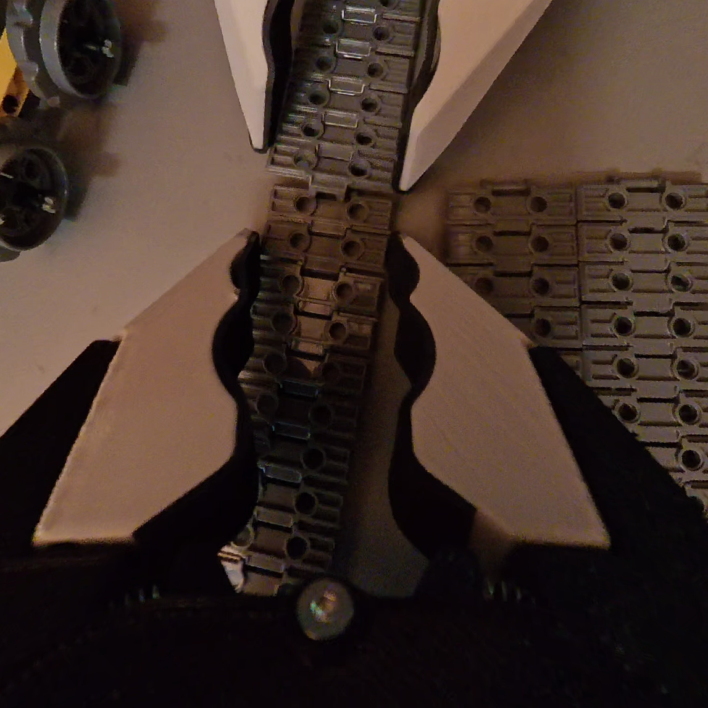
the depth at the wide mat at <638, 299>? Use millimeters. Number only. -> 145
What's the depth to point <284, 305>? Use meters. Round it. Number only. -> 0.15
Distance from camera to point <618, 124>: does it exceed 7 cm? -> yep
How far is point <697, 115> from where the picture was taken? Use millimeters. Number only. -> 152
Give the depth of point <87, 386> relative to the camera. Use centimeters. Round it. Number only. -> 8
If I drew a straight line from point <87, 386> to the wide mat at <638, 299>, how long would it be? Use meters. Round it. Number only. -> 0.14
